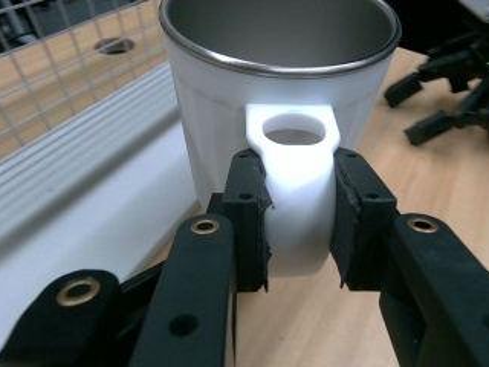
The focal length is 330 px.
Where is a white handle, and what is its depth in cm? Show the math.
Pixel: (292, 133)
Edges: (292, 106), (292, 276)
Span in the image = 276 − 106 = 170 px
Actual span ≈ 5.4 cm
Depth = focal length × actual span / span in the image = 330 × 5.4 / 170 = 10.5 cm
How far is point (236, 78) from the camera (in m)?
0.102
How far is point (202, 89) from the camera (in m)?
0.111
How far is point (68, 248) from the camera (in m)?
0.212
